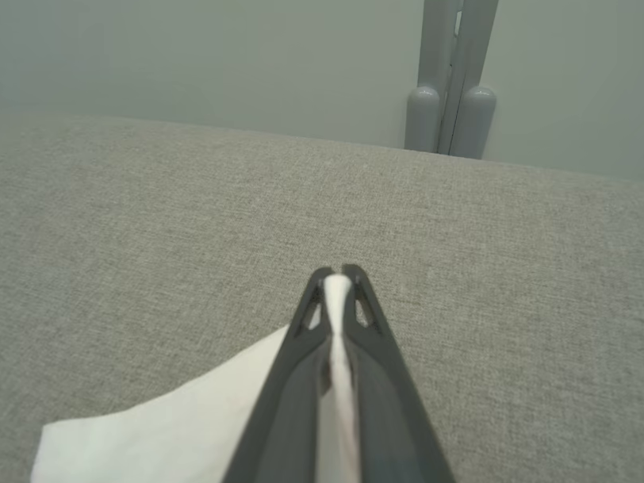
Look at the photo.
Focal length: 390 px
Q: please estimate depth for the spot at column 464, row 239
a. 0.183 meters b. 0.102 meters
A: a
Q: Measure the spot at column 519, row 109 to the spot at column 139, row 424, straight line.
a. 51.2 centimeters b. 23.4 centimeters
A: a
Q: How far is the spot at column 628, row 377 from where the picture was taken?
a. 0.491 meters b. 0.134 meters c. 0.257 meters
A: b
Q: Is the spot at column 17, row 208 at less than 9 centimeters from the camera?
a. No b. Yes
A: a
